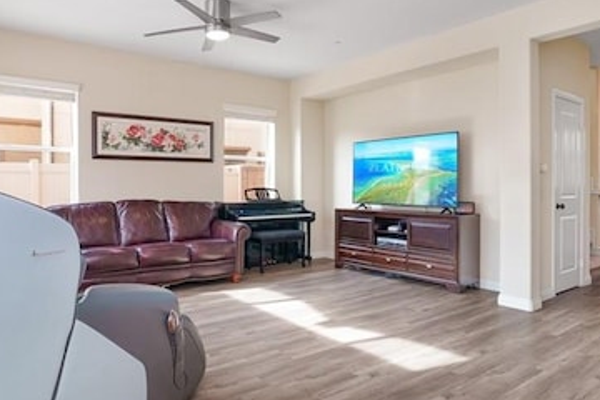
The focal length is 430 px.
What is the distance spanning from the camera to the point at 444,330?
336cm

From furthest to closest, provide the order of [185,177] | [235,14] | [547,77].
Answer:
[185,177] > [547,77] > [235,14]

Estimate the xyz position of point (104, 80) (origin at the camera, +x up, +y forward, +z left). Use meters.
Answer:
(1.36, 4.65, 2.24)

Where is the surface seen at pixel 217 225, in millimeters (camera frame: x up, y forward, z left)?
(-303, 5151, 1025)

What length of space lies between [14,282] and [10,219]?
0.17 meters

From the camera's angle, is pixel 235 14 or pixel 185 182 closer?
pixel 235 14

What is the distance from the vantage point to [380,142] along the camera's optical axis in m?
5.51

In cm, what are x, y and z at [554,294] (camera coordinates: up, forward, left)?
(-89, 453, -240)

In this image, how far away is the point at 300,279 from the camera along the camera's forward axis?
503cm

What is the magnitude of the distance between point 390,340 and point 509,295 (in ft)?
5.18

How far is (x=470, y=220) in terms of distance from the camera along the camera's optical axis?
4.75 m

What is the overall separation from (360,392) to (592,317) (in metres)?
2.52

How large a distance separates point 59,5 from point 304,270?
154 inches

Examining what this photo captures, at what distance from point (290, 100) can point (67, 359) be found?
5.49 metres

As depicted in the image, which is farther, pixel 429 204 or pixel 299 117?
pixel 299 117

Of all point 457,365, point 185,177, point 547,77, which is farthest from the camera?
point 185,177

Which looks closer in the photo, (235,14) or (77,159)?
(235,14)

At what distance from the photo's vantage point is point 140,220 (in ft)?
15.3

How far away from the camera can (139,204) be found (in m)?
4.75

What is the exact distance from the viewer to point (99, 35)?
13.9 feet

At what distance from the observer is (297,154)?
633cm

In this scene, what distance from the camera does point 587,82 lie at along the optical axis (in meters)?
5.15

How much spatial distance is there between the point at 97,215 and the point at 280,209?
93.3 inches
